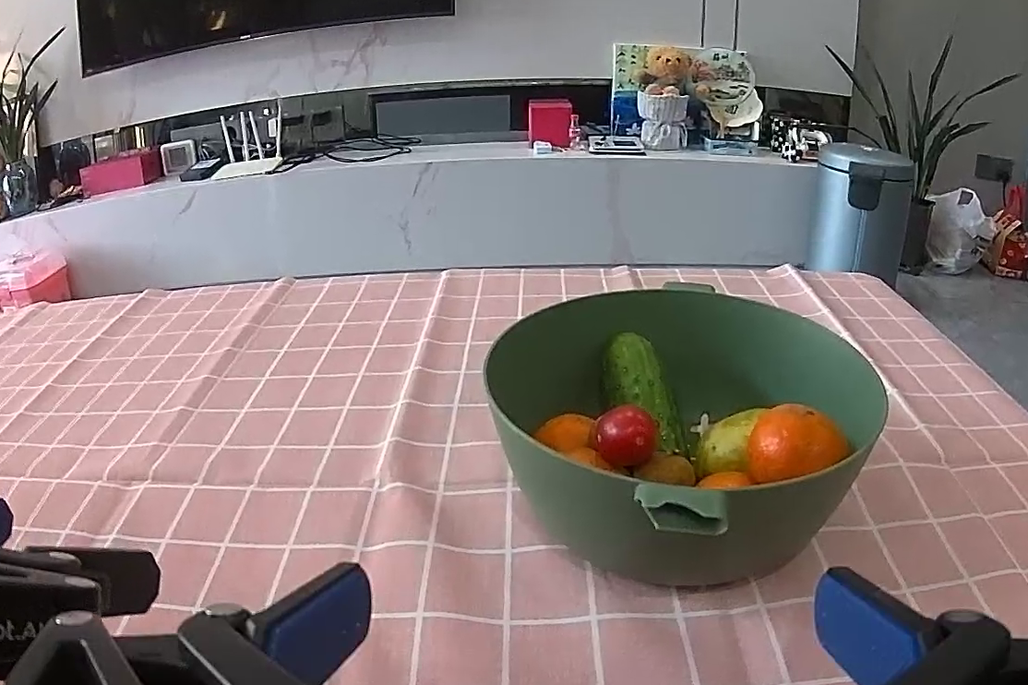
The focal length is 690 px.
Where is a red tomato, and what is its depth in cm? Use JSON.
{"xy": [625, 434], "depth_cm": 28.8}
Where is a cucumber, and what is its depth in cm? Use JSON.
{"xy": [639, 379], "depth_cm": 35.7}
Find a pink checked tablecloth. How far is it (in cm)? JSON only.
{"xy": [237, 413], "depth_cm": 42.6}
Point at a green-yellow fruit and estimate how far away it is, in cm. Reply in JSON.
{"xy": [726, 434], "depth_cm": 31.2}
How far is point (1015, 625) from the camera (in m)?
0.27
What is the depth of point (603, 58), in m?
1.75
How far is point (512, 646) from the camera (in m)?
0.27
